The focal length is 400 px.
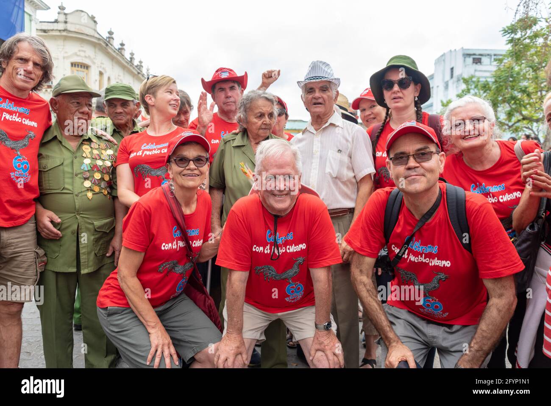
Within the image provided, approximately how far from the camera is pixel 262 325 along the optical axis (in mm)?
2977

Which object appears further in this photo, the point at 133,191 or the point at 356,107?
the point at 356,107

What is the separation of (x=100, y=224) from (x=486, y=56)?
5104 centimetres

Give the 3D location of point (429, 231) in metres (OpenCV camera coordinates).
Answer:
(0.99, 0.19, 2.57)

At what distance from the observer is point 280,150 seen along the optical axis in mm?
2768

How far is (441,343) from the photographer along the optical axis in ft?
8.64

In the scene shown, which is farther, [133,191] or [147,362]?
[133,191]

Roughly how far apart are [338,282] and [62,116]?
114 inches

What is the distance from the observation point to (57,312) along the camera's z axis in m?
3.52

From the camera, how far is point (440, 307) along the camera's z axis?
264 cm

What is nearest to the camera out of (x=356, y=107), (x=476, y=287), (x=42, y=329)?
(x=476, y=287)

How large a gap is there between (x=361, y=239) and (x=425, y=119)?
60.9 inches

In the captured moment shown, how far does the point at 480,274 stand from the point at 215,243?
1954 mm

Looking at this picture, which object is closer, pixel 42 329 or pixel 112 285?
pixel 112 285

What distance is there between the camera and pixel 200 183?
9.75ft

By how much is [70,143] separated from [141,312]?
181 centimetres

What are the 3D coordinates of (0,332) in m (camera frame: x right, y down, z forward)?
(-2.26, 1.07, 3.28)

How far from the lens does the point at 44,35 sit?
93.7 ft

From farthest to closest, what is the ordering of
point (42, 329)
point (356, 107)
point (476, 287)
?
1. point (356, 107)
2. point (42, 329)
3. point (476, 287)

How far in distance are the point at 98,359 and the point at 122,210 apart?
1397 mm

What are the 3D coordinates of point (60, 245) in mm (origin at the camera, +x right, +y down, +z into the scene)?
(-1870, 373, 3475)

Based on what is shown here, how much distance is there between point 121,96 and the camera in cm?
462

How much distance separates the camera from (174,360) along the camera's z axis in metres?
2.76
